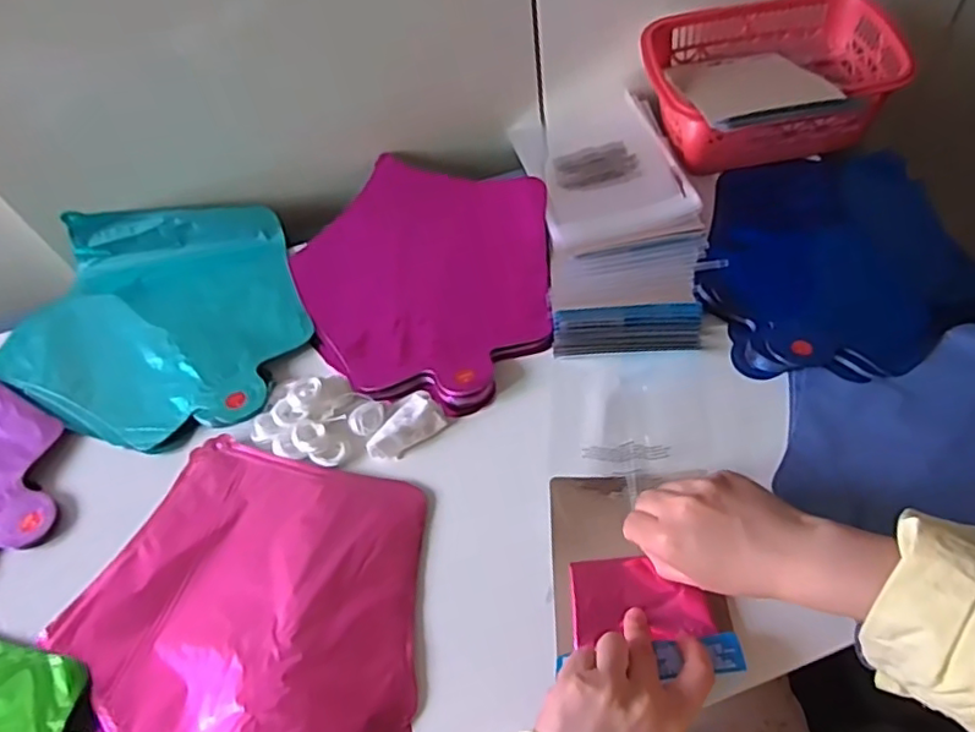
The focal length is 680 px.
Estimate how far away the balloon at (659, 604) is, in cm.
45.4
